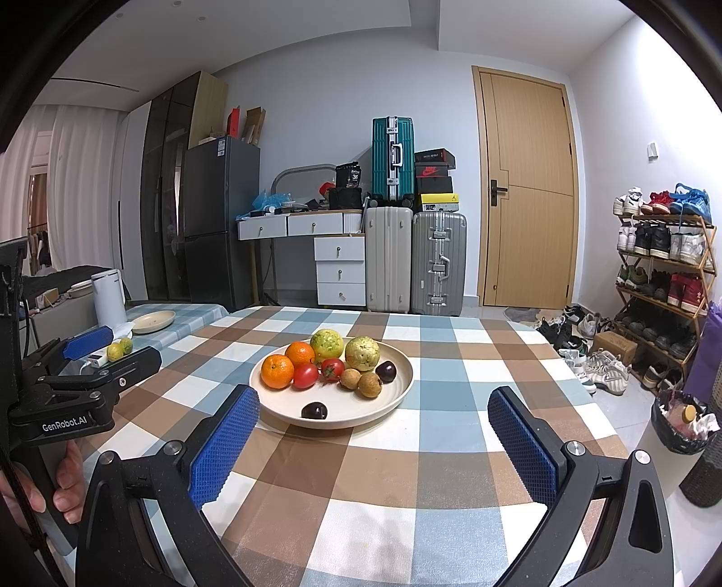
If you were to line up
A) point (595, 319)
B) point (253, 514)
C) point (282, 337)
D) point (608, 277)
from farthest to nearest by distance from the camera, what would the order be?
point (608, 277) → point (595, 319) → point (282, 337) → point (253, 514)

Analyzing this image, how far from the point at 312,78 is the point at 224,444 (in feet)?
10.741

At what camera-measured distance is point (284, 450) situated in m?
0.232

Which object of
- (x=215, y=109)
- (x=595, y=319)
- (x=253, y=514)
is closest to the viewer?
(x=253, y=514)

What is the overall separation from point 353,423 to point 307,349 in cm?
14.0

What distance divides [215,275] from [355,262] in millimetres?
1295

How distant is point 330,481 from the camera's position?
20.0cm

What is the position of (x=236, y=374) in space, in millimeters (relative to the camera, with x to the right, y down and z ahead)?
(-202, 89, 364)

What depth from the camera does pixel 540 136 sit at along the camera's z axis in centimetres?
200.7

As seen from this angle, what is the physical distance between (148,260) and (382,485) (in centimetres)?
356.1

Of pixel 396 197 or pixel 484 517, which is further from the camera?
pixel 396 197

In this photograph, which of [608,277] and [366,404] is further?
[608,277]

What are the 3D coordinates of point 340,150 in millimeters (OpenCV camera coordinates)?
(-322, -1545, 2292)

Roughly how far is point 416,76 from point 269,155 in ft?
5.613

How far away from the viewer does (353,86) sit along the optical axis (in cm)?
208.0

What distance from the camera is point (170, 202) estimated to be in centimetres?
213.7

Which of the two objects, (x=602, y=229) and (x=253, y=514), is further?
(x=602, y=229)

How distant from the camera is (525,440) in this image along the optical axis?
0.246 feet

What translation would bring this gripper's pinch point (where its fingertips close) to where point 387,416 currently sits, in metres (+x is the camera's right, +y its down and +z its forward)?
(0.013, 0.077, 0.160)

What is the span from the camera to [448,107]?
2.055 meters

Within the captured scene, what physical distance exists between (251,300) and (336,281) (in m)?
0.979

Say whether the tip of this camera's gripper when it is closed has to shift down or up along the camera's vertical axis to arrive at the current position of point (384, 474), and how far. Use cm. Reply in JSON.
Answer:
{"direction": "down", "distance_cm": 10.2}

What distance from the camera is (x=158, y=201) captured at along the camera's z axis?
2175 mm

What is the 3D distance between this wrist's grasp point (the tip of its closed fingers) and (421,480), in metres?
0.133

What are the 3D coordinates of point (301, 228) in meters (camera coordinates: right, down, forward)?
(-0.537, -0.628, 1.938)

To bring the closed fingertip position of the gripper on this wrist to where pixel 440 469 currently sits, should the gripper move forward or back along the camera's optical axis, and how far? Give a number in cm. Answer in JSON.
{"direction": "forward", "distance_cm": 8.3}

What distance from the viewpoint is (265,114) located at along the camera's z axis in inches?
87.66
